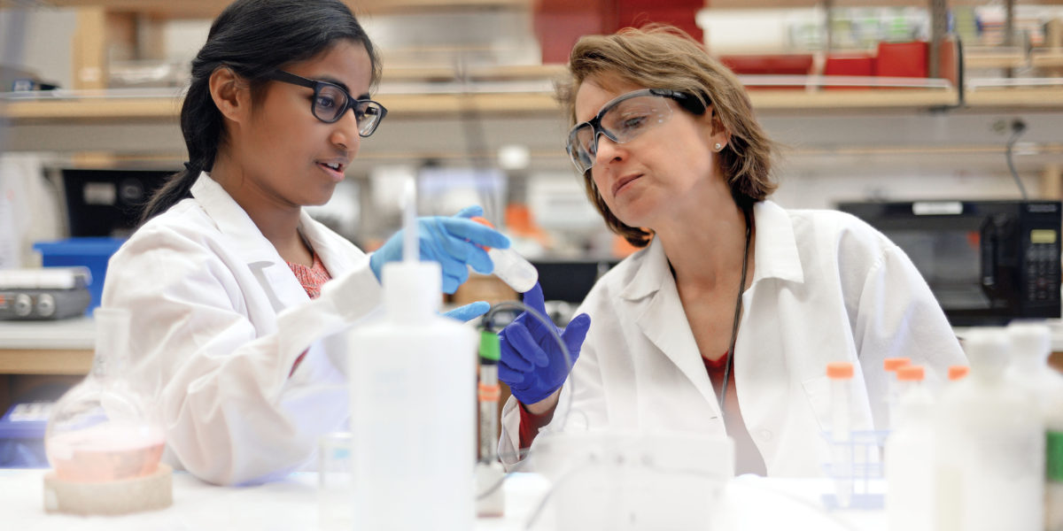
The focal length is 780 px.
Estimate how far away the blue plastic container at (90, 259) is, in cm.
269.7
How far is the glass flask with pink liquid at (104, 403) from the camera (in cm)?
85.9
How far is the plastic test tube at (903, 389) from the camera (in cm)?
77.7
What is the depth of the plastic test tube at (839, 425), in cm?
85.4
